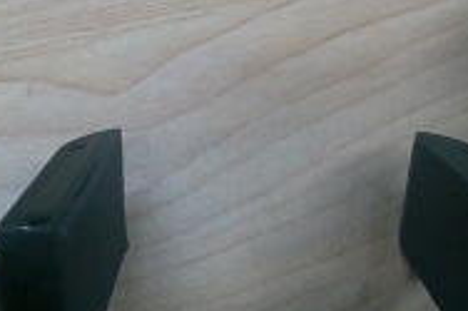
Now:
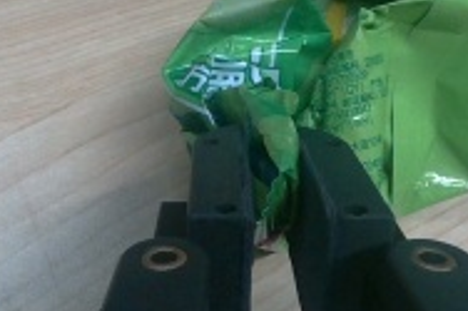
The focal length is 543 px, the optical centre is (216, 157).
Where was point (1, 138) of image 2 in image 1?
[253, 16]
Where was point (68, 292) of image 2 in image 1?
[334, 194]
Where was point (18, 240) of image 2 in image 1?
[276, 129]
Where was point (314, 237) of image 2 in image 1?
on the gripper
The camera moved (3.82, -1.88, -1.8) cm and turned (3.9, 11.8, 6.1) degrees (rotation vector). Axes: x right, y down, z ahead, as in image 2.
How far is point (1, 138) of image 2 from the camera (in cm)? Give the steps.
In image 1: (253, 16)
Lens distortion: small
Without the rotation = (253, 16) rotated by (-3.9, -11.8, -6.1) degrees = (128, 57)
Shift in x = 128 - 1 = 127 px
Pixels from centre = 128 - 216 = -88 px
Depth = (focal length * move right - pixels from centre * move ahead) / shift = (543 * 3.82 - (-88) * (-1.8)) / 127 = (2074.26 - 158.4) / 127 = 1915.86 / 127 = 15.1 cm
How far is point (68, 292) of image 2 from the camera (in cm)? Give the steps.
In image 1: (334, 194)
Lens distortion: small
Without the rotation = (334, 194) rotated by (-3.9, -11.8, -6.1) degrees = (226, 223)
Shift in x = 226 - 68 = 158 px
Pixels from centre = 226 - 216 = 10 px
Depth = (focal length * move right - pixels from centre * move ahead) / shift = (543 * 3.82 - 10 * (-1.8)) / 158 = (2074.26 - (-18)) / 158 = 2092.26 / 158 = 13.2 cm
